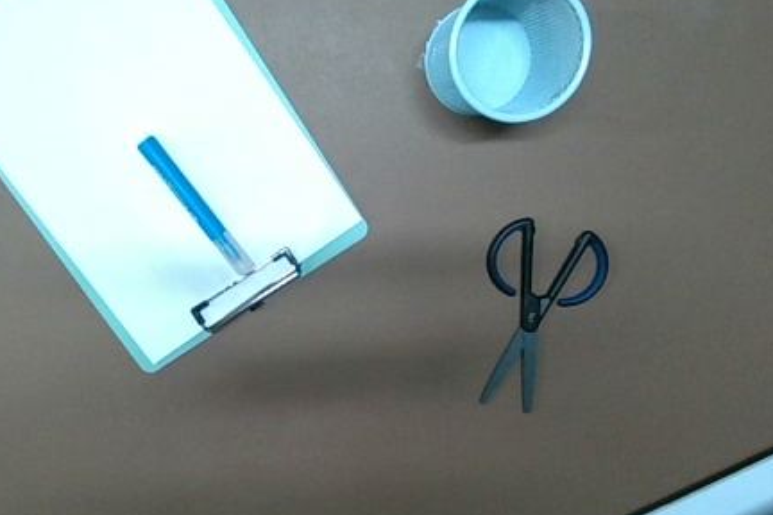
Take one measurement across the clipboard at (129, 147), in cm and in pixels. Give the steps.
Actual span ≈ 22.1 cm
Endpoints: (31, 219), (257, 53)
Apparent span = √((257 - 31)² + (219 - 53)²) = 280 px
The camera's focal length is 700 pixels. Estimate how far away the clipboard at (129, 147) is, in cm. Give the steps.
Depth = focal length · actual span / apparent span = 700 · 22.1 / 280 = 55.3 cm
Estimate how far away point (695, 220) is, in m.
0.549
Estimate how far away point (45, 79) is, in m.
0.526
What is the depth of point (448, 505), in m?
0.607
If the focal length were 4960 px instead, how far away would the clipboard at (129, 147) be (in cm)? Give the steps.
Depth = focal length · actual span / apparent span = 4960 · 22.1 / 280 = 391.5 cm
